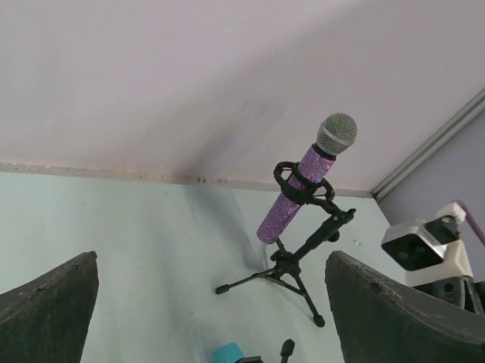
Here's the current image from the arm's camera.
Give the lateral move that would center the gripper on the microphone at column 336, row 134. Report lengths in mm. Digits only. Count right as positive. 164
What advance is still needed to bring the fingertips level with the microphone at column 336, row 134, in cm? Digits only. 33
